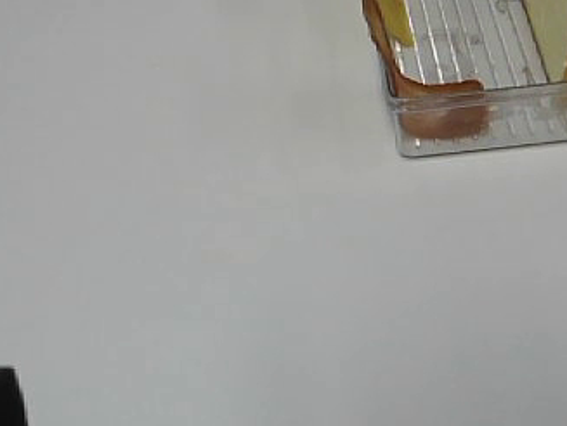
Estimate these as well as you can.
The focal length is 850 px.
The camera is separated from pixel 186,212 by 46.8 cm.
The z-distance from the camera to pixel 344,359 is 40.0 cm.
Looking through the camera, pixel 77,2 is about 59.5 cm away.
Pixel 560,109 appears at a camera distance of 45.1 cm.
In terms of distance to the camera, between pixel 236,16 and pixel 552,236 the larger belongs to pixel 236,16.
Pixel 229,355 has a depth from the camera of 40.9 cm.
